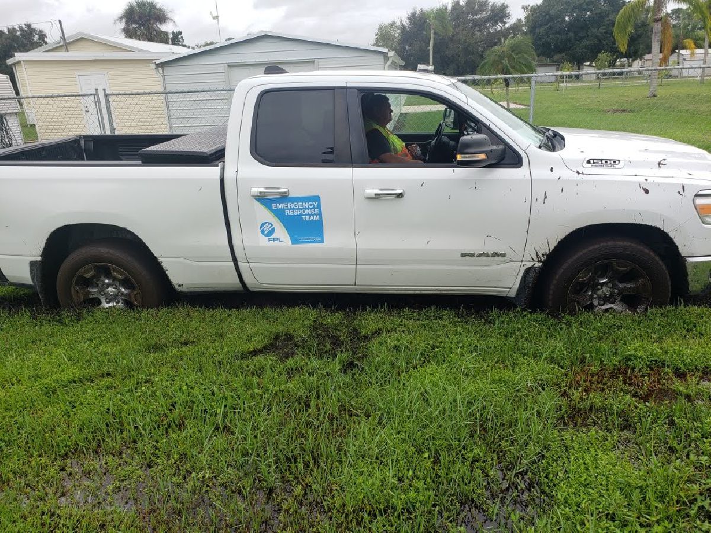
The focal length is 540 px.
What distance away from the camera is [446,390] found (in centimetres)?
305

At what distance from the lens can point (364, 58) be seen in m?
15.2

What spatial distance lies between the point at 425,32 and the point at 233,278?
77117 mm

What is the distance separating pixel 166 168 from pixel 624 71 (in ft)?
26.3

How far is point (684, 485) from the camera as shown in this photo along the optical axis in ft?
7.69

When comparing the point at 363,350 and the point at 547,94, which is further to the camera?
the point at 547,94

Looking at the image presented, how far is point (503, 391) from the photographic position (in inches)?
120

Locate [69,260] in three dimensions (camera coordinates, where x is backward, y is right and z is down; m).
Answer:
(-4.25, -2.25, -0.04)

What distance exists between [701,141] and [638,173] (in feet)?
30.0

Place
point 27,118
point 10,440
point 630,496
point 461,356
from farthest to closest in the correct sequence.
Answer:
point 27,118 > point 461,356 > point 10,440 > point 630,496

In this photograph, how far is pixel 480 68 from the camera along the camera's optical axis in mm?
24906

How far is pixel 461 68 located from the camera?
67.8 meters

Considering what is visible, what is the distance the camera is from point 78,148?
18.0 ft

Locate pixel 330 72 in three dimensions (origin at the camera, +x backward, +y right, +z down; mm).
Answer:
(-3885, -181, -1395)

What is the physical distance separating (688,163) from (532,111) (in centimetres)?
569

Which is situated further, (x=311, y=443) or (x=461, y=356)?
(x=461, y=356)

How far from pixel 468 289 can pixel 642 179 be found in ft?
4.52

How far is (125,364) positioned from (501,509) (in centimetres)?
247

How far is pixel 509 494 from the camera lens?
7.91 feet

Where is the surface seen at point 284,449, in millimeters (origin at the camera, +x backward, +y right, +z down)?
(-2701, -357, 913)

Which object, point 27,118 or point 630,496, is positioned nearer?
point 630,496

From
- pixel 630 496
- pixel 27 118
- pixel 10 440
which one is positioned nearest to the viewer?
pixel 630 496

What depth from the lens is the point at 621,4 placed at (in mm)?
65938
